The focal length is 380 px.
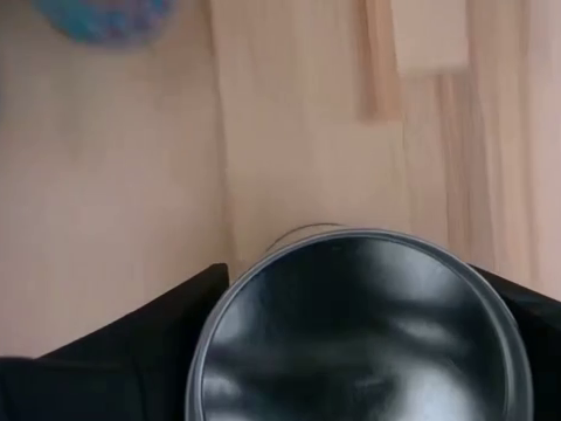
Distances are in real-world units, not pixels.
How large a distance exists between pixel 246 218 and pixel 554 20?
206mm

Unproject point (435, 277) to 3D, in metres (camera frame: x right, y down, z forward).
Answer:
(0.033, 0.014, 0.078)

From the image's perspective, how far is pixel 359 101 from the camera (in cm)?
19.7

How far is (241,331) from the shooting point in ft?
0.249

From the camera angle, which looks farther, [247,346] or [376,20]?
[376,20]

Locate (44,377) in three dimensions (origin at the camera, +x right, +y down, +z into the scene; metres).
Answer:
(-0.026, 0.019, 0.044)

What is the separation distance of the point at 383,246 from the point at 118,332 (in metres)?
0.052

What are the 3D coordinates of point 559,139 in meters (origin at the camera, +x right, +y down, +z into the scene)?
(0.160, -0.041, 0.204)

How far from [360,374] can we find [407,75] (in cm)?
17.0

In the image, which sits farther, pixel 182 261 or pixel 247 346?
pixel 182 261

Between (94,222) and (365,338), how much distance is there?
0.518 ft

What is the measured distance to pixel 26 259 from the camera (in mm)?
189

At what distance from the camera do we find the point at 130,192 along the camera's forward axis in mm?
192

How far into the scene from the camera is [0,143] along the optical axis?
188 millimetres

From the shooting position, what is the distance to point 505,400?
7.5 centimetres

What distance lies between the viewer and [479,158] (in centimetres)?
20.1

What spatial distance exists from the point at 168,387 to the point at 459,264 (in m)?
0.063

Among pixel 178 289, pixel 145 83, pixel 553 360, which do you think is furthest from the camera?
pixel 145 83

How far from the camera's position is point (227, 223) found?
194 millimetres

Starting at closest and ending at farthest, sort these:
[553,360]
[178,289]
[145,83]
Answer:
[553,360]
[178,289]
[145,83]

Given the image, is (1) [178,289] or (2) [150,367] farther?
(1) [178,289]

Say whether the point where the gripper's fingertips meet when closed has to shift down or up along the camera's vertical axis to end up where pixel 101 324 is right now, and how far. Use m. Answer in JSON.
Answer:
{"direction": "down", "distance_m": 0.036}

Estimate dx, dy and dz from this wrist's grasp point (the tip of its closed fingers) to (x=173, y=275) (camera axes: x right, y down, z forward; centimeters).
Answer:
(-7.2, 1.3, 8.5)

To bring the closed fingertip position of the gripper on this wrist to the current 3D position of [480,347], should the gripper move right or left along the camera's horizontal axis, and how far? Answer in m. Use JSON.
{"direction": "right", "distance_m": 0.023}

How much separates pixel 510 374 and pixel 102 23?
0.195 metres

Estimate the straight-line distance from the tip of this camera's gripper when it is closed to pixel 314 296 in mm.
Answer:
34

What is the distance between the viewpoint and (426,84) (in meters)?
0.199
